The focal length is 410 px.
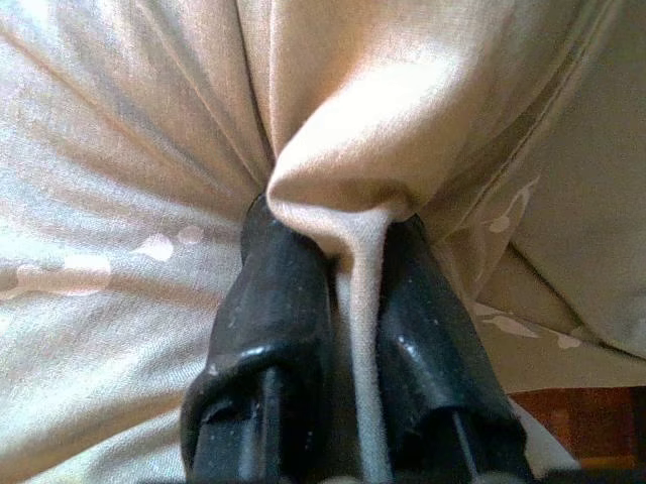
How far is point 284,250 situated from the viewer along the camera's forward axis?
61 mm

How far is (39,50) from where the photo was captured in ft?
0.255

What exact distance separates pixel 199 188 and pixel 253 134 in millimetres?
17

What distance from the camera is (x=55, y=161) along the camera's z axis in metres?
0.083

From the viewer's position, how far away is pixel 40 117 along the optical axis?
8.1 centimetres

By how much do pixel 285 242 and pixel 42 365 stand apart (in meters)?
0.059

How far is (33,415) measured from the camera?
0.255ft

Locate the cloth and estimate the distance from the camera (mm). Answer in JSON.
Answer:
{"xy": [343, 213], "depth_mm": 61}

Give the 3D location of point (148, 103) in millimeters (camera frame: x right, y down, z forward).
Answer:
(-34, -26, 78)

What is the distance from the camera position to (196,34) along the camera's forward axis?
7.3cm

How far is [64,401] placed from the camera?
0.078 meters

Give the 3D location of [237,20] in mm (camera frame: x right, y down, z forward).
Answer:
(-15, -38, 70)

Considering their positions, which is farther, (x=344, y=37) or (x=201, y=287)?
(x=201, y=287)

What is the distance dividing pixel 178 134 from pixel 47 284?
4.1cm

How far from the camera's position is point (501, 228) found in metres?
0.104

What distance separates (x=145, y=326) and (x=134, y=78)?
0.161ft

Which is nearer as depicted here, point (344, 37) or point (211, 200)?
point (344, 37)
